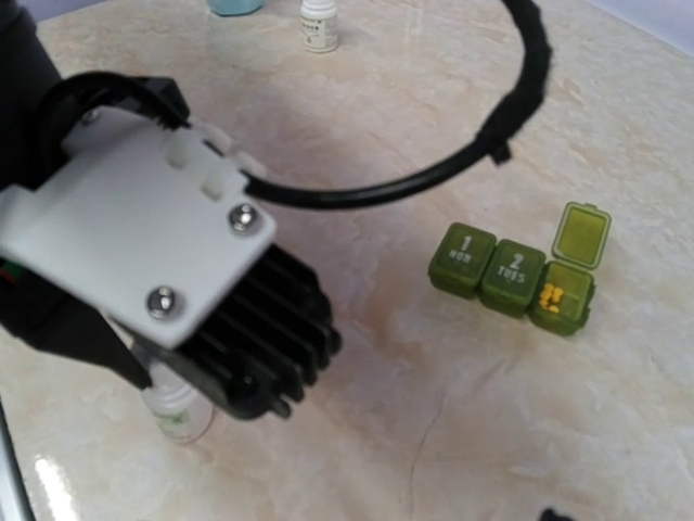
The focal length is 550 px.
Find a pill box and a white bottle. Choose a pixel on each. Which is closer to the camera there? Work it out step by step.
Pill box: at (463, 254), depth ≈ 30.0 cm
White bottle: at (317, 16), depth ≈ 47.4 cm
Depths: 30.0 < 47.4
Closer to the camera: pill box
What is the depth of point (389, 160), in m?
0.394
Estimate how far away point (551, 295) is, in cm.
28.6
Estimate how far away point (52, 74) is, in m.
0.139
